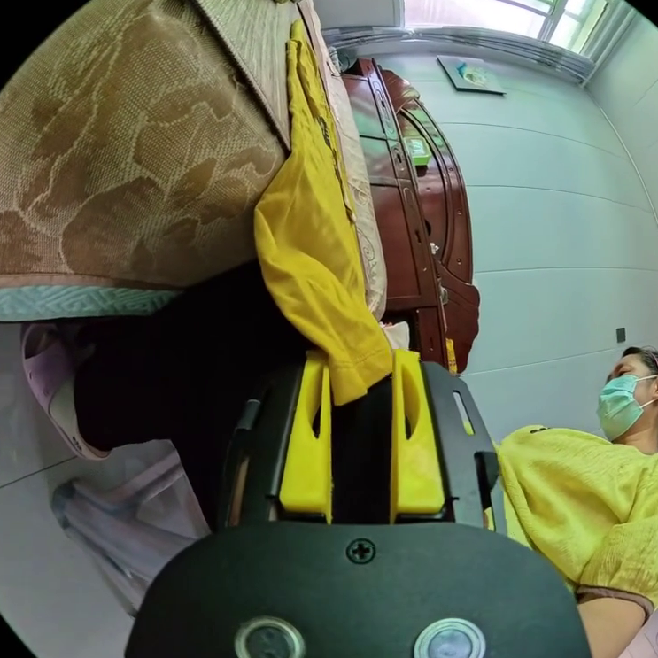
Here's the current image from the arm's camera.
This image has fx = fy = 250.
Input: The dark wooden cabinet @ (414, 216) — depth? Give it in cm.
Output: 107.0 centimetres
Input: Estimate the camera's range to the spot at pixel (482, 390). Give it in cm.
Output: 114.4 centimetres
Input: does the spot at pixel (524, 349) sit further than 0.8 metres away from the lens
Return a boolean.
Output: True
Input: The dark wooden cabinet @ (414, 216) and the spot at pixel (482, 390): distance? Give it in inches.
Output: 37.9 inches
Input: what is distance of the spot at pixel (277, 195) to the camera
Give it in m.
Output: 0.168 metres
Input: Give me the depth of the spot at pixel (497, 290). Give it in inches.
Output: 45.1 inches
